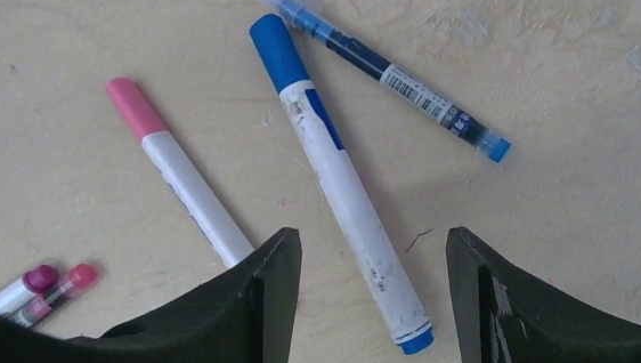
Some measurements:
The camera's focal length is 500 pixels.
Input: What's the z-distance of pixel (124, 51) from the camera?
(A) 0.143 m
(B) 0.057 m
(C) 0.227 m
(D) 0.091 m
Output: (C)
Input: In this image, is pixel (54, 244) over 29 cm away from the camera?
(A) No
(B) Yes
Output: (A)
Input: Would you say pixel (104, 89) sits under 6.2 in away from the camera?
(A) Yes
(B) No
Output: (B)
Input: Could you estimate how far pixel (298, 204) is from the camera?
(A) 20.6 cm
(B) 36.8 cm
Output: (A)
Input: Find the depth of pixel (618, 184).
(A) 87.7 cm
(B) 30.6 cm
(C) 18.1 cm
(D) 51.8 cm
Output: (C)
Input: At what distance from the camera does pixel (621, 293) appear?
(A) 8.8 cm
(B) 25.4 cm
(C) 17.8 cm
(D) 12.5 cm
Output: (C)
